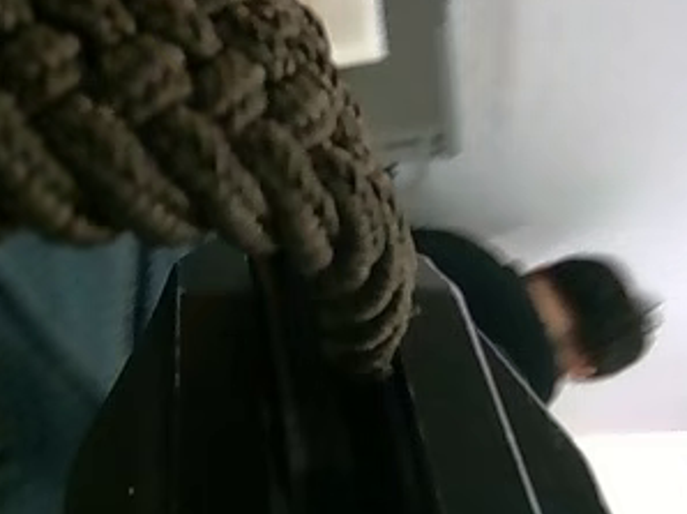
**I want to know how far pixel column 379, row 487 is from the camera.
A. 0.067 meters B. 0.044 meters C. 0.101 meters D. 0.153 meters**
A.

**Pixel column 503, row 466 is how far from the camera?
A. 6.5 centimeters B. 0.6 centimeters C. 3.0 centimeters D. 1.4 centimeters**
A.

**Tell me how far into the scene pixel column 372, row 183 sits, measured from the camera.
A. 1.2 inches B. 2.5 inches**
B.

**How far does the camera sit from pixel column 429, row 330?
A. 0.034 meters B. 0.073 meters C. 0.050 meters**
B.

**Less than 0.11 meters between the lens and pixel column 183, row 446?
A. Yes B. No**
A.

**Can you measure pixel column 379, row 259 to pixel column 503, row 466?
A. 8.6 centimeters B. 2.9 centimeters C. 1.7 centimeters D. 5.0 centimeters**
C.

